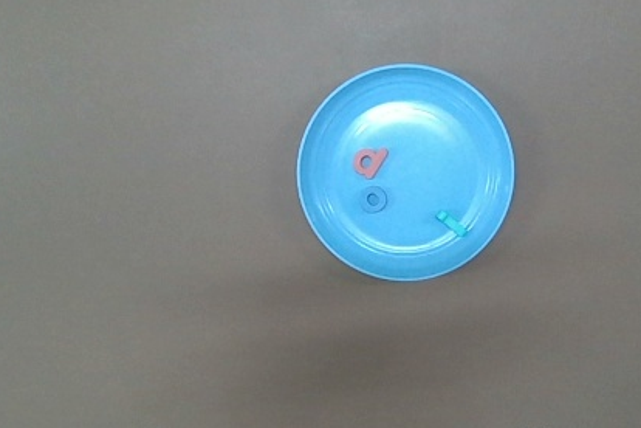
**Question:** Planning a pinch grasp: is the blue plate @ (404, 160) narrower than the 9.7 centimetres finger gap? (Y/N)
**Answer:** N

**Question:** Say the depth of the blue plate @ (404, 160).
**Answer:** Roughly 22.1 inches.

